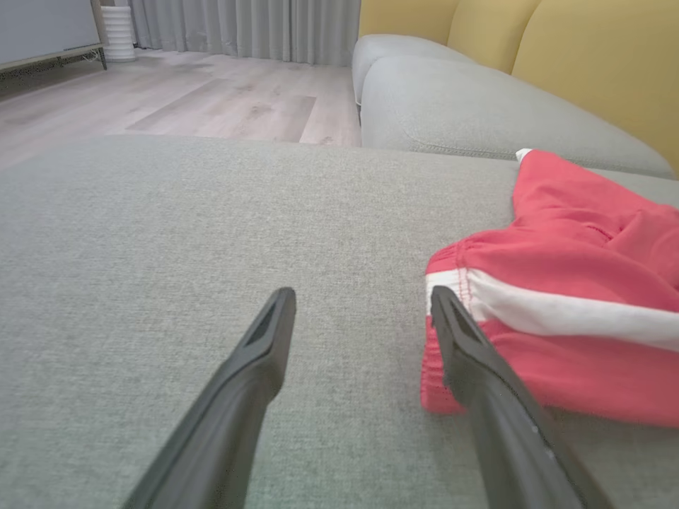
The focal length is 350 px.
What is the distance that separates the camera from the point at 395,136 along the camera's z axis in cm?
65.7

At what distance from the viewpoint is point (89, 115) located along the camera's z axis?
1610mm

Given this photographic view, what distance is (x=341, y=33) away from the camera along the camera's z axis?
3.213 meters

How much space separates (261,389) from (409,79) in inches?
39.74

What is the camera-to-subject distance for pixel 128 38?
268.1cm

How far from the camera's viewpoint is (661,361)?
0.127 meters

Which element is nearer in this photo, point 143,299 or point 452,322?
point 452,322

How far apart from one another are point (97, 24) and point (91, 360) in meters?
3.004

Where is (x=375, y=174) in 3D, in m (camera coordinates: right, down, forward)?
(0.033, -0.074, 0.323)

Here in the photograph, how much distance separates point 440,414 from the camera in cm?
14.1

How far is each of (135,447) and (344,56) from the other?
3.715 metres

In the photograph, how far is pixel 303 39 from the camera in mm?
3246

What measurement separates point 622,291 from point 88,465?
0.723 ft

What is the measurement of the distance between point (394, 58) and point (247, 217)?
132.0 cm

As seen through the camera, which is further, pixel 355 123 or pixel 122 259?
pixel 355 123

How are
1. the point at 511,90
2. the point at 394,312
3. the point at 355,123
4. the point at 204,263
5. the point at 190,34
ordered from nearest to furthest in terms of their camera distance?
1. the point at 394,312
2. the point at 204,263
3. the point at 511,90
4. the point at 355,123
5. the point at 190,34

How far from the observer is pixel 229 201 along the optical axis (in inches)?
10.41

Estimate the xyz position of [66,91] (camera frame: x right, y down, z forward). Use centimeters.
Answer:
(-147.4, -88.1, 193.2)

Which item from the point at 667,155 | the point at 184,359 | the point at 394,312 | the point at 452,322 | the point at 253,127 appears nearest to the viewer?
the point at 452,322

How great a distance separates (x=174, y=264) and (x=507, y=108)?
2.352 feet

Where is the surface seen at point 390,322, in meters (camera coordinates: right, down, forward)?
(0.027, 0.035, 0.177)

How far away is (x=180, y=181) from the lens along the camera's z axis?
29.4 cm

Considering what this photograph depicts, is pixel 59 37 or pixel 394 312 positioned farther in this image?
pixel 59 37
